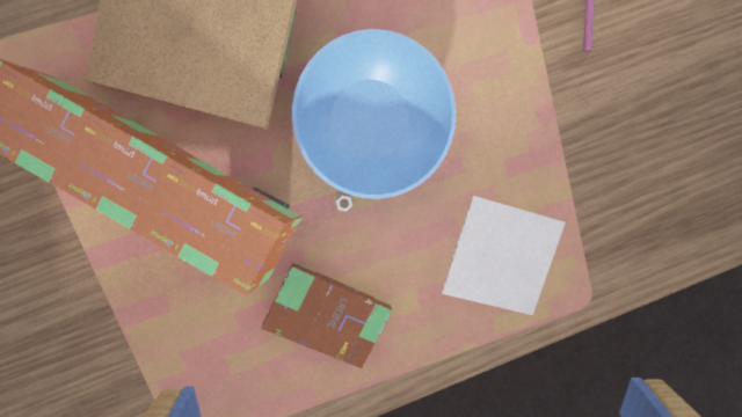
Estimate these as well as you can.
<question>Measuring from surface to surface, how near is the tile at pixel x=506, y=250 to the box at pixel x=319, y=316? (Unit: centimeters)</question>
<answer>5.0</answer>
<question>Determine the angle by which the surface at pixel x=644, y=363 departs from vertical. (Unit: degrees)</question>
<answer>0</answer>
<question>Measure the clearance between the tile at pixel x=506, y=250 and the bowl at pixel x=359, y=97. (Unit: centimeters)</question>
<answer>6.4</answer>
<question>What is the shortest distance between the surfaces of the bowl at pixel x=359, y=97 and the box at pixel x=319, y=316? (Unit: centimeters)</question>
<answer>8.2</answer>
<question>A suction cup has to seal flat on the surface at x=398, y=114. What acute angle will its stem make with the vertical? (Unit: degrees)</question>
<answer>1</answer>
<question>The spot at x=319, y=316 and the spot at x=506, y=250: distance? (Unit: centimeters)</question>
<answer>18.4</answer>
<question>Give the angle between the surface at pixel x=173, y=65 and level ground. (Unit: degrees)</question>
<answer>18</answer>
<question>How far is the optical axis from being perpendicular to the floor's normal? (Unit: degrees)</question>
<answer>78</answer>
